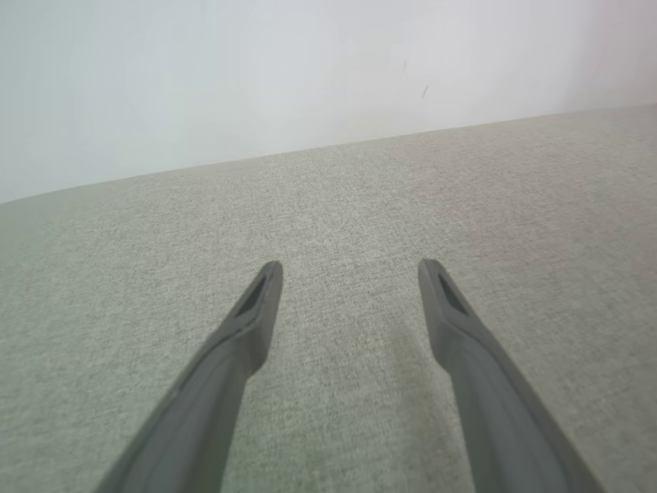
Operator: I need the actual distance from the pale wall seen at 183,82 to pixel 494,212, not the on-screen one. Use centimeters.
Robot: about 40.6 cm
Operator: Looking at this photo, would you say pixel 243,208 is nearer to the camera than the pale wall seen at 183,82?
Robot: yes
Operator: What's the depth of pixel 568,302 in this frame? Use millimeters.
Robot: about 134 mm
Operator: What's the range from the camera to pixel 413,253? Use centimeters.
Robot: about 16.8 cm
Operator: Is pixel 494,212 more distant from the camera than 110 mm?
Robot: yes
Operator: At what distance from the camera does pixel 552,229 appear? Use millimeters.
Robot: about 171 mm
